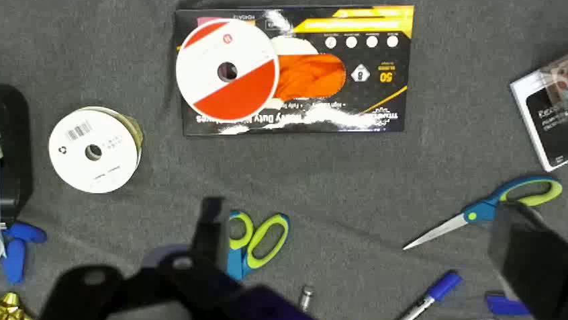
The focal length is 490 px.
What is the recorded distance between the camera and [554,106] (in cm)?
59.7

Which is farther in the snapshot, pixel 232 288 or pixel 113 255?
pixel 113 255

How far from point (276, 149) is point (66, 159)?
0.247 m

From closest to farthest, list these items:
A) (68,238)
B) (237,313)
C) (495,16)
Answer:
(237,313) → (495,16) → (68,238)

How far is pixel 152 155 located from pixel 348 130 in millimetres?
237

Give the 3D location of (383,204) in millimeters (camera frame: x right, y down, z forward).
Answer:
(126, 57, 632)

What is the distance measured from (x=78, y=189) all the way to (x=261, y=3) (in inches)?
12.37

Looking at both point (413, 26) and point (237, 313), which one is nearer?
point (237, 313)

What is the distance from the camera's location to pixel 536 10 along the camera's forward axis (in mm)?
569

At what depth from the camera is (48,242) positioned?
24.38 inches

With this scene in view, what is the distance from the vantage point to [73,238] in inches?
24.42

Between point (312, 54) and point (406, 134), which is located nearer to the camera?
point (312, 54)

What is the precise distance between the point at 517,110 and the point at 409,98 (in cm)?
13.5

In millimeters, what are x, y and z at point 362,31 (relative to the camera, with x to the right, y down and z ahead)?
(84, -137, 532)

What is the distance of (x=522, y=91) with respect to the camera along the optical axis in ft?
1.941

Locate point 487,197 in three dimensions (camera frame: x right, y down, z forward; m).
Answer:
(0.260, 0.048, 0.638)

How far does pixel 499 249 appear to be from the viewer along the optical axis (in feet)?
0.527

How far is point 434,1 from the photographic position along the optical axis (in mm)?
558

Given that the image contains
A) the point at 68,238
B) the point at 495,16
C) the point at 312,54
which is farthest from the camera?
the point at 68,238

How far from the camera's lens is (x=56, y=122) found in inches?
22.57

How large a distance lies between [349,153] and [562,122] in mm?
258

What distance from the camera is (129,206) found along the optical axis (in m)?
0.611

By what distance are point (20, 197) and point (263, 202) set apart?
0.282 m
